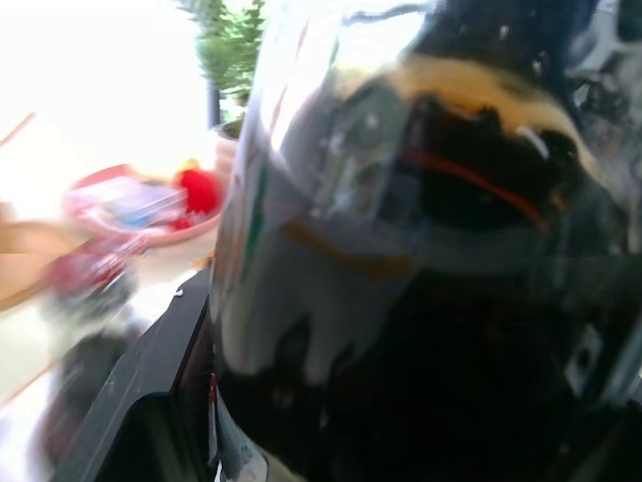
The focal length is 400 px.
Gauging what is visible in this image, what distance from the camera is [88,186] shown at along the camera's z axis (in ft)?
1.616

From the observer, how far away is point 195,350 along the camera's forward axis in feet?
0.219

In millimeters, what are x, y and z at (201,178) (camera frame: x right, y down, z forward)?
(-157, -82, 528)

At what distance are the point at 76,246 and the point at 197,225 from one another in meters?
0.130

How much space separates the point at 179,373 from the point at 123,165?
21.26 inches

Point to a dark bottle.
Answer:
(431, 282)

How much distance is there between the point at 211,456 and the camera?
0.220ft

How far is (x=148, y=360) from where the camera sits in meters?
0.065

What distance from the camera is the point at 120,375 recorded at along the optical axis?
63 millimetres

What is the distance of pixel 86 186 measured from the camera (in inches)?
19.39

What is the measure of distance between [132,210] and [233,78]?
214 millimetres

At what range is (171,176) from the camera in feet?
1.646

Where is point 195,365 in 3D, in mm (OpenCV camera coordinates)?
(-20, 20, 65)

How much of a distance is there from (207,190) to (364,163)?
1.625 feet

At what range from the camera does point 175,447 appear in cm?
6.1
